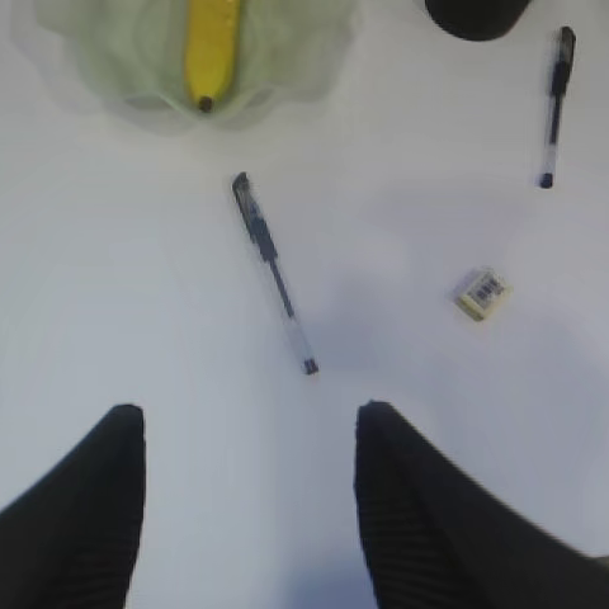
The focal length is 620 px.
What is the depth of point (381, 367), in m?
0.413
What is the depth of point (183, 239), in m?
0.432
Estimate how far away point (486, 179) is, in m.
0.465
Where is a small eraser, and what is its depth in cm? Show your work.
Location: (481, 292)
Opposite edges: (470, 283), (496, 306)
Span in pixels = √((496 − 470)² + (306 − 283)²) = 35 px
Actual span ≈ 2.3 cm
Distance from the camera = focal length × actual span / span in pixels = 620 × 2.3 / 35 = 40.7 cm
